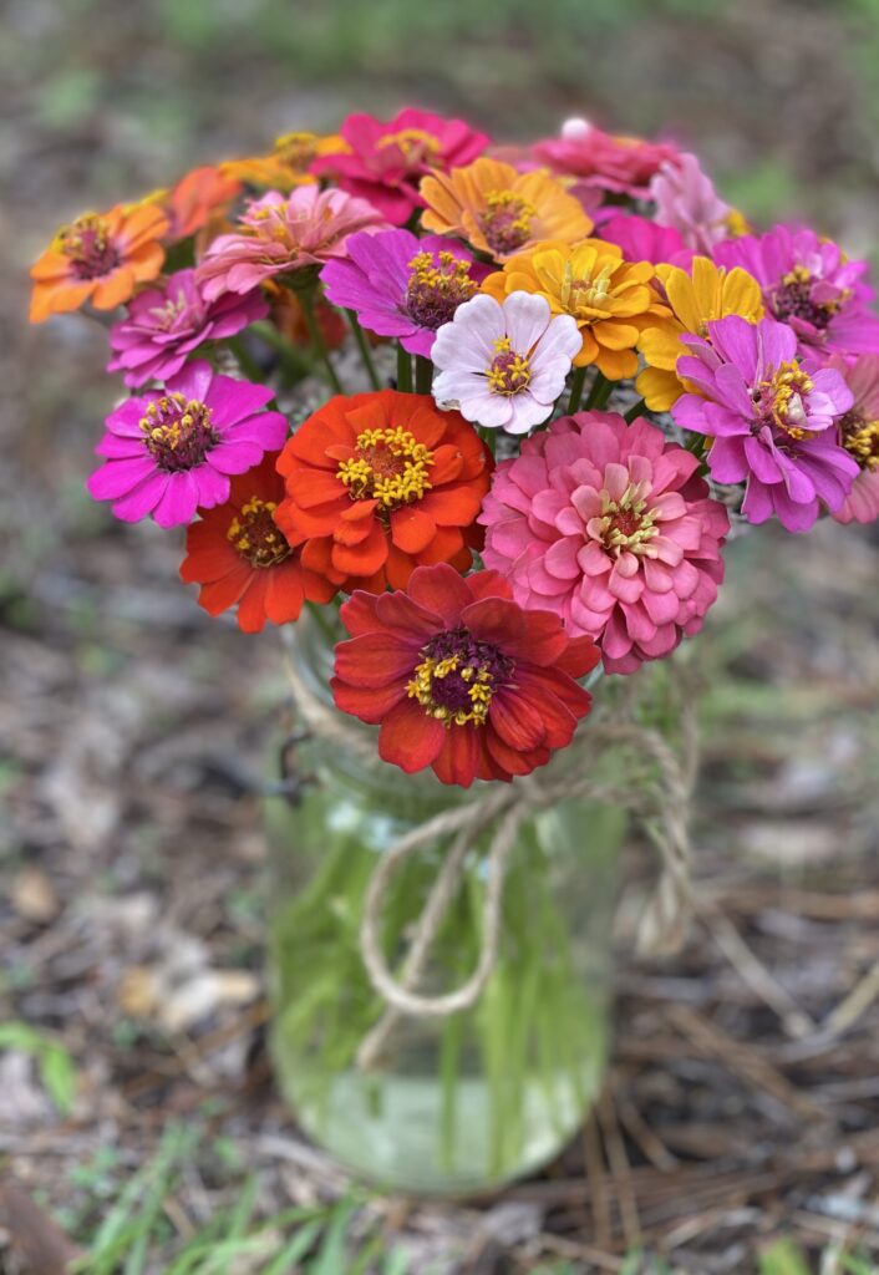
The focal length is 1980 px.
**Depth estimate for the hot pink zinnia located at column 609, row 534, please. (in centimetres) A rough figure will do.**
About 48 cm

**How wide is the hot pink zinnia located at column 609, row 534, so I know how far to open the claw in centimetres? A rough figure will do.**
About 6 cm

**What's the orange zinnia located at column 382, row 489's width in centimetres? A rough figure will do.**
About 5 cm

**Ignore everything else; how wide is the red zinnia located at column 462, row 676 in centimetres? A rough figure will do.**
About 6 cm

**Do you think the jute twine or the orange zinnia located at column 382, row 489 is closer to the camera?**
The orange zinnia

